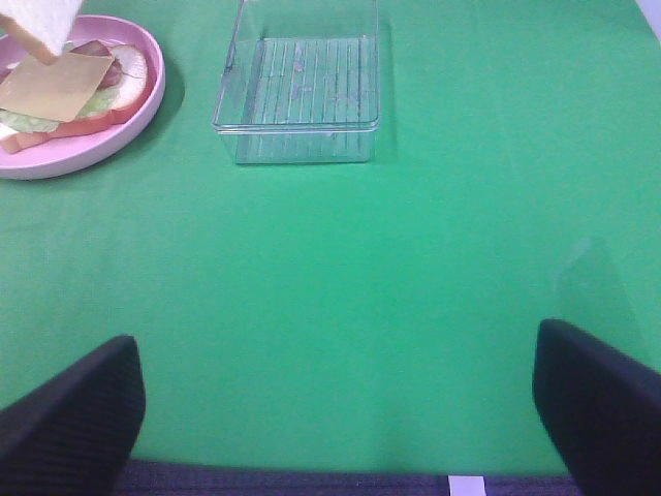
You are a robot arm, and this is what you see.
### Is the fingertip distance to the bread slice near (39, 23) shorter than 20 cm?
no

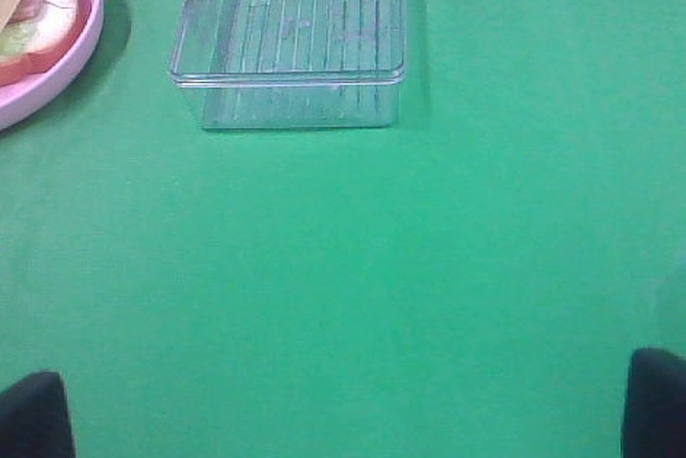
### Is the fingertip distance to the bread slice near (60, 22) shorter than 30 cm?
no

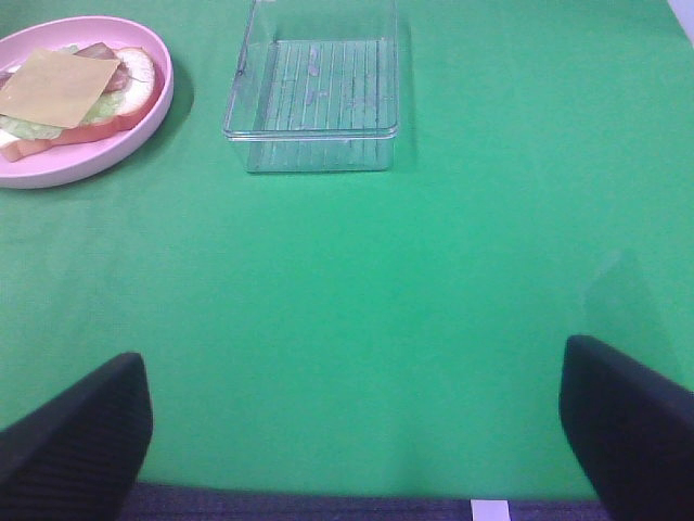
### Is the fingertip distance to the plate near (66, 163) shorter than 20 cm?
no

